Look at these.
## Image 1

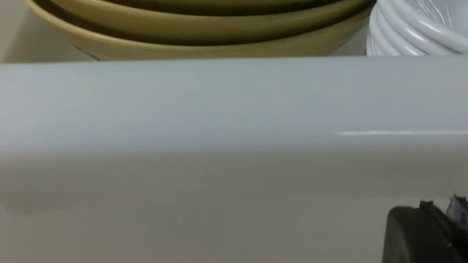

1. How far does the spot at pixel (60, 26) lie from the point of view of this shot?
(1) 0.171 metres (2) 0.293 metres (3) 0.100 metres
2
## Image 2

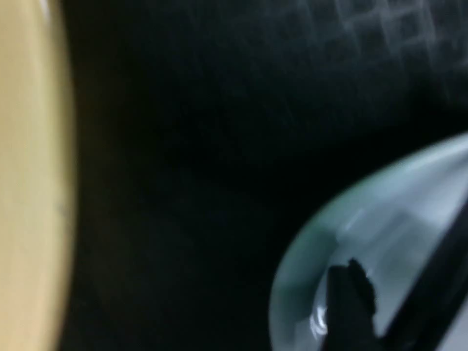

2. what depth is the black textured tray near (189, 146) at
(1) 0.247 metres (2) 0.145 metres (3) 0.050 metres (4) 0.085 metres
2
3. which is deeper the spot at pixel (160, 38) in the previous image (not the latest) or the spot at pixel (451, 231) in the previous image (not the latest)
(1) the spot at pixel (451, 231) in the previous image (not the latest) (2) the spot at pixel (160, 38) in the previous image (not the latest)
2
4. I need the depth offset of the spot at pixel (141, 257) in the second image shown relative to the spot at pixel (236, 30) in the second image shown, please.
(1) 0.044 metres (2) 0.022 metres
2
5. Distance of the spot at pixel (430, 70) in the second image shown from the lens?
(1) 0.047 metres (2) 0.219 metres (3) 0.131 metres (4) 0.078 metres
3
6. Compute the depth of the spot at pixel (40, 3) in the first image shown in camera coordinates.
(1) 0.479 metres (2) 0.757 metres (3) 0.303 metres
3
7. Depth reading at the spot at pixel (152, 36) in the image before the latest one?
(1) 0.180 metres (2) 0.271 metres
2
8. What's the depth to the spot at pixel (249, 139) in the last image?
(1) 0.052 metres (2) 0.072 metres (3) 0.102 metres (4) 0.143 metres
4
